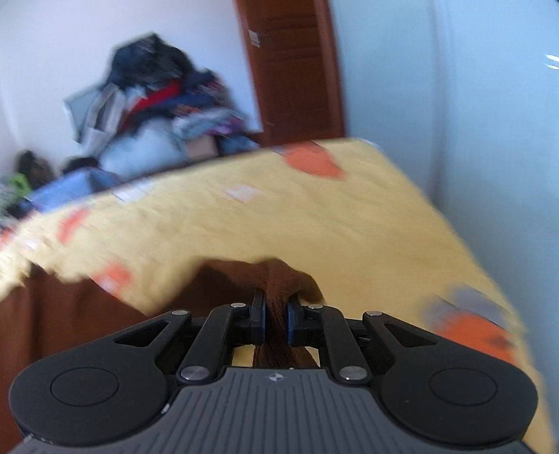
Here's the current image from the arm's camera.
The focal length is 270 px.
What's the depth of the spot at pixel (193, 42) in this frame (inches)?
70.0
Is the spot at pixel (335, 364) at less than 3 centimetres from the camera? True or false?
False
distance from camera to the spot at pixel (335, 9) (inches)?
35.8
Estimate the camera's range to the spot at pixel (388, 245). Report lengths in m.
0.308
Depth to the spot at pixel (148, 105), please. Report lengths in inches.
63.3
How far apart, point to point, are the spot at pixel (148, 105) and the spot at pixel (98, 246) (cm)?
158.1
